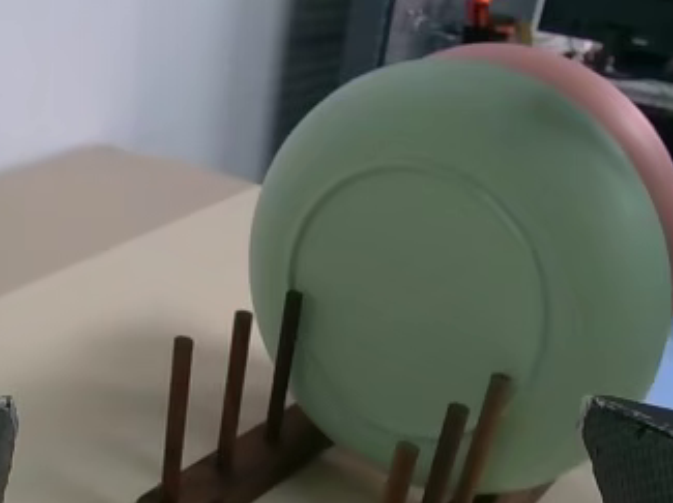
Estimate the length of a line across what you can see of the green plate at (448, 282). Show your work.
Real size ≈ 17.6 cm
Opposite edges: (313, 418), (603, 128)
Apparent size = √((603 - 313)² + (418 - 128)²) = 410 px
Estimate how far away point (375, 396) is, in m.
0.360
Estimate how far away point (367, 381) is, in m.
0.360
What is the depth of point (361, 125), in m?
0.326
